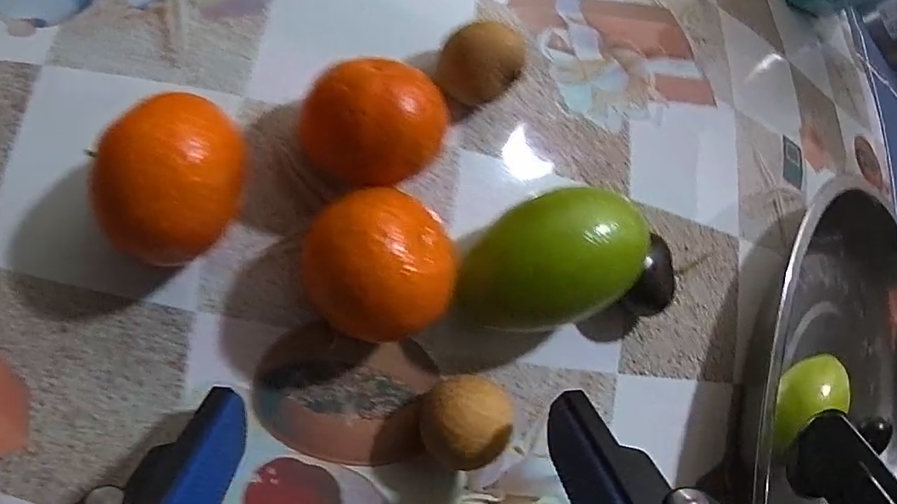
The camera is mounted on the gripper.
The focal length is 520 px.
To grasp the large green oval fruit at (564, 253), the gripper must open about 3cm.
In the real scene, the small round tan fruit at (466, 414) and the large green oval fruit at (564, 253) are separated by 5cm, point to point.
